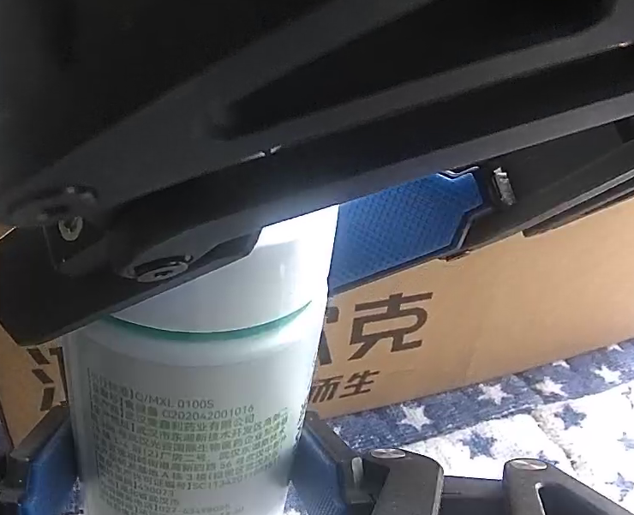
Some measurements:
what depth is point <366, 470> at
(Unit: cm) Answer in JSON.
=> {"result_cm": 10.7}
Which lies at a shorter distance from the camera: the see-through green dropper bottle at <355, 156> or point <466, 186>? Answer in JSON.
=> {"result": null}
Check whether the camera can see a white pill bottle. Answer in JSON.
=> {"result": true}
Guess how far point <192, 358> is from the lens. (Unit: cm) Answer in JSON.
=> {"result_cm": 9.6}
